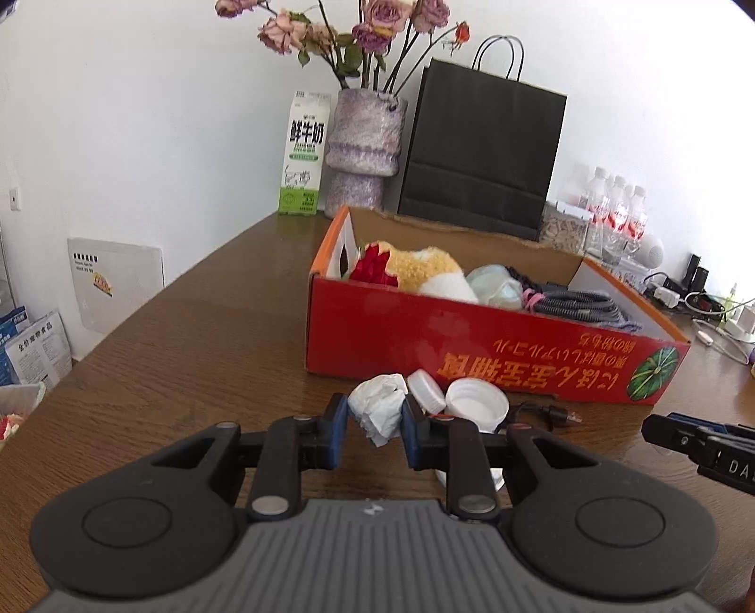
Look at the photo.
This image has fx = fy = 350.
[INFO] which nearer the crumpled white tissue or the red cardboard box: the crumpled white tissue
[INFO] the crumpled white tissue_width: 2.1cm
